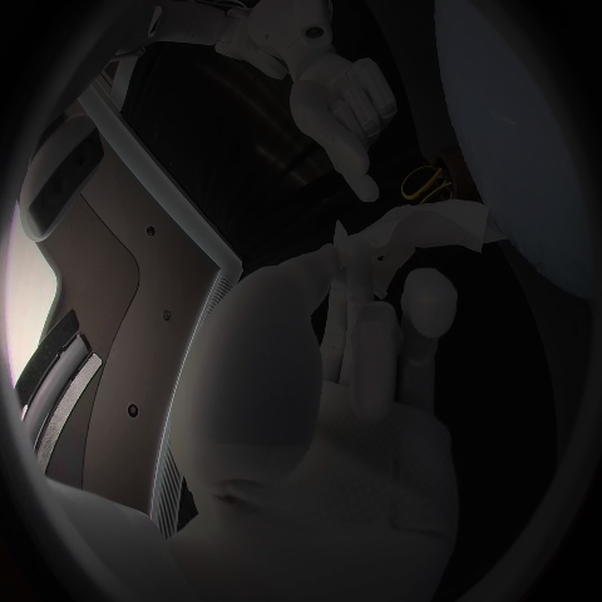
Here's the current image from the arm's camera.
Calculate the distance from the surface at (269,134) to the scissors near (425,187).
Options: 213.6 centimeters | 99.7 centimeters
99.7 centimeters
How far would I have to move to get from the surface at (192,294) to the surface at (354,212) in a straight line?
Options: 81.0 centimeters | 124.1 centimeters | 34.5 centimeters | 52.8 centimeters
124.1 centimeters
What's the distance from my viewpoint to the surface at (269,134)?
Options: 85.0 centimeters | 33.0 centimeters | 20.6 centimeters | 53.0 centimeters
85.0 centimeters
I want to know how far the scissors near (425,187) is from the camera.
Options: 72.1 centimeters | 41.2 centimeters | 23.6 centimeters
23.6 centimeters
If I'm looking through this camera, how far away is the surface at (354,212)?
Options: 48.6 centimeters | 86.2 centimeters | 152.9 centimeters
86.2 centimeters
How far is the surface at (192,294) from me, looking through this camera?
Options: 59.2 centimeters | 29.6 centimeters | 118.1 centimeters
118.1 centimeters
